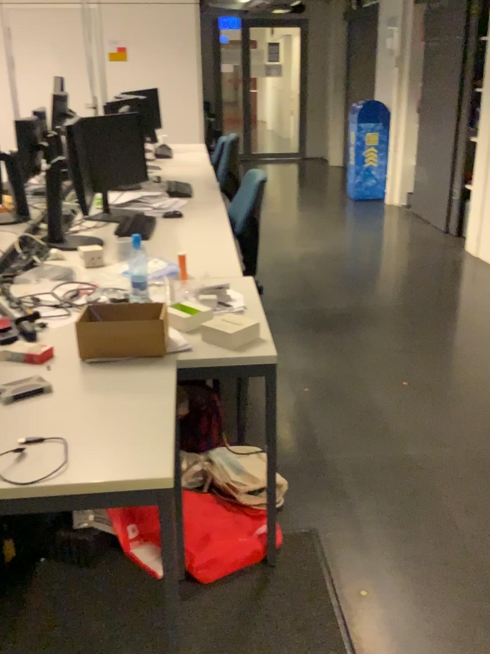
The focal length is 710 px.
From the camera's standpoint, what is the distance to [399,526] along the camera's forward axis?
7.87ft

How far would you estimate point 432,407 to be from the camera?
323cm

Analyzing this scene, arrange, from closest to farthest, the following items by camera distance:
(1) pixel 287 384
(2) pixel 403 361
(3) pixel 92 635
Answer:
(3) pixel 92 635 < (1) pixel 287 384 < (2) pixel 403 361

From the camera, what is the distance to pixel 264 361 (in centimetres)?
198

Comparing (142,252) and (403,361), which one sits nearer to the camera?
(142,252)

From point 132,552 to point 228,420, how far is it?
3.23 ft

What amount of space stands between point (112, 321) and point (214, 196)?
244 centimetres

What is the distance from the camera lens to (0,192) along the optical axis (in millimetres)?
3419

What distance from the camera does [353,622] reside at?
198 cm

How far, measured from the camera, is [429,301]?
464 cm

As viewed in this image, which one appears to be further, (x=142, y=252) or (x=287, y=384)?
(x=287, y=384)

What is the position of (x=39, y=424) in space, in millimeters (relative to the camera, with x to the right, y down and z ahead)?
(-460, 217, 1595)

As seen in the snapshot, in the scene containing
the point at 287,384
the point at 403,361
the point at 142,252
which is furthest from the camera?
the point at 403,361

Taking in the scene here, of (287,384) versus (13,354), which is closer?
(13,354)

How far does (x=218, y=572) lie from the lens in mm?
2120

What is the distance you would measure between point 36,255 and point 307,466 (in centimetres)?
146

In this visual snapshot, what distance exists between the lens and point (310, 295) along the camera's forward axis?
4.78 metres

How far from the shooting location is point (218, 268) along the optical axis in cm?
290

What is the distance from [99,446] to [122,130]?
2.73m

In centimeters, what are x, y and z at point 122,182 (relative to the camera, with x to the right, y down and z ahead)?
(-66, -77, 384)

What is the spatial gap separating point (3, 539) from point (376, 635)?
1184 millimetres

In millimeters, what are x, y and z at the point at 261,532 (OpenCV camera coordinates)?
(51, 654, 2231)

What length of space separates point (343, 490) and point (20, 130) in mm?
2896
